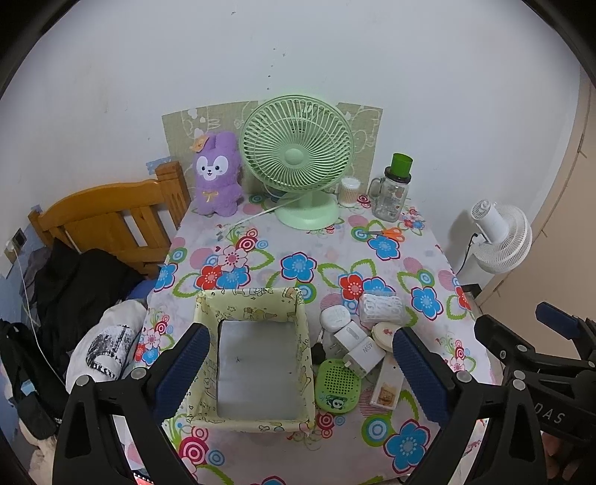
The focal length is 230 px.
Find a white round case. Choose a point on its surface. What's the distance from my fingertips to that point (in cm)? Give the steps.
Where the fingertips would meet: pixel (300, 320), depth ≈ 13.1 cm
White round case: pixel (335, 317), depth ≈ 38.7 cm
Forward = object depth - fingertip depth = 38.7 - 13.1 = 25.6 cm
Right of the fingertips ≈ 6.1 cm
Down from the fingertips ≈ 6.4 cm
Distance = √(forward² + right² + down²) = √(25.6² + 6.1² + 6.4²) = 27.1 cm
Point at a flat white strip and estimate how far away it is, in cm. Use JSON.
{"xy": [387, 388], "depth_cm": 30.0}
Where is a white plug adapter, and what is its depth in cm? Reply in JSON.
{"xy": [359, 349], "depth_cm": 33.8}
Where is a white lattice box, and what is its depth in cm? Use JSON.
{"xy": [381, 307], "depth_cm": 40.3}
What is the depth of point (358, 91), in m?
0.46
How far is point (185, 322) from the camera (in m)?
0.39
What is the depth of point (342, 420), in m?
0.29
